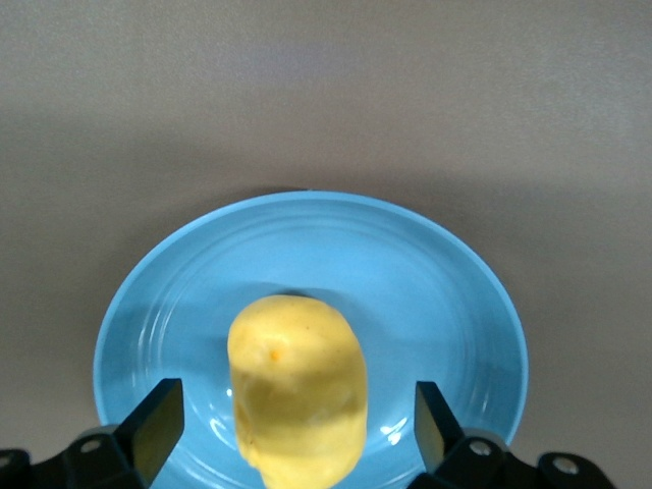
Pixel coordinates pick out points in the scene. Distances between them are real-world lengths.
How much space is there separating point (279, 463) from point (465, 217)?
13.2 centimetres

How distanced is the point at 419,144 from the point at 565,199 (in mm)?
74

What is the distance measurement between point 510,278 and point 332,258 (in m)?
0.09

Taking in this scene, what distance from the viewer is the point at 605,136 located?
0.17 meters

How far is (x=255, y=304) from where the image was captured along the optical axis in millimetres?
169

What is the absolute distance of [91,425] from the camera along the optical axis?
206 mm

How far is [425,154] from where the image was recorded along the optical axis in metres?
0.17

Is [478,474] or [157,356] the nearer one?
[478,474]

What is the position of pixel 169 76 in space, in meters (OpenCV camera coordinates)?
(-0.064, -0.068, 0.157)

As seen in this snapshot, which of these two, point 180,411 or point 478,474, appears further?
point 180,411

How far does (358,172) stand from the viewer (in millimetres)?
172

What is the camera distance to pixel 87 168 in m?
0.17

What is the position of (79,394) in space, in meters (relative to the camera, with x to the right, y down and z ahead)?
(-0.127, 0.076, 0.200)

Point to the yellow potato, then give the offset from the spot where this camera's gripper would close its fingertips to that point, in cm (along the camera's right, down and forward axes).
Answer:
(296, 392), offset (-0.1, -0.3, -1.2)

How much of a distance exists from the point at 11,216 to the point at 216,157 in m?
0.09

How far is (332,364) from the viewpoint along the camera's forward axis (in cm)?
15.6

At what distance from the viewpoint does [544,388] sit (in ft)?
0.69

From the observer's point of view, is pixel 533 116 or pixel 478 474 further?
pixel 533 116

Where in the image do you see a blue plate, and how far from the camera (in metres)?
(428, 276), 0.180 metres
